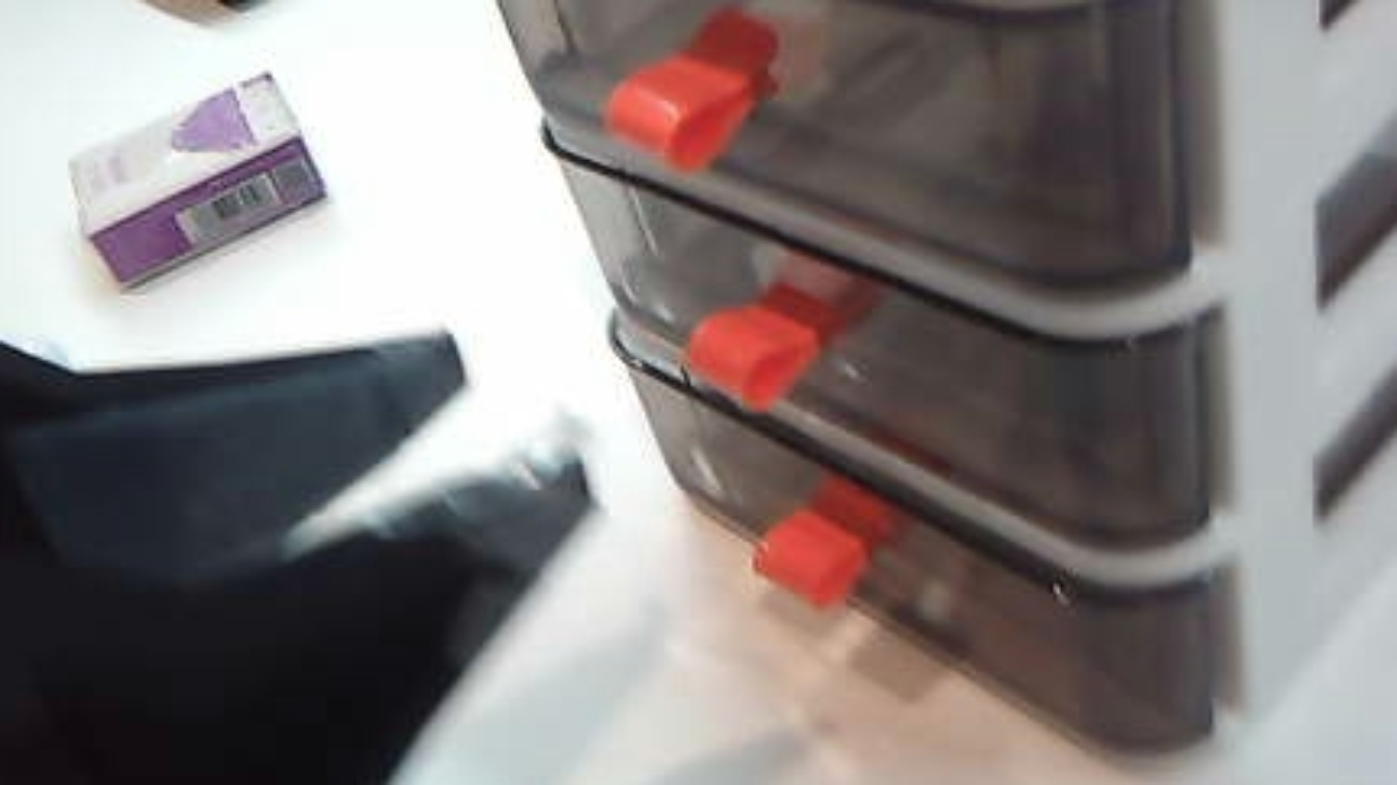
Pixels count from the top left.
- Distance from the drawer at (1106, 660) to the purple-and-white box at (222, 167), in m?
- 0.319 m.
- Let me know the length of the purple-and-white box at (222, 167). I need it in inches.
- 2.9 in.
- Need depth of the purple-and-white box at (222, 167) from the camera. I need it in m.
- 0.465 m.
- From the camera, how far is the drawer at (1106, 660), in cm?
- 23.5 cm.
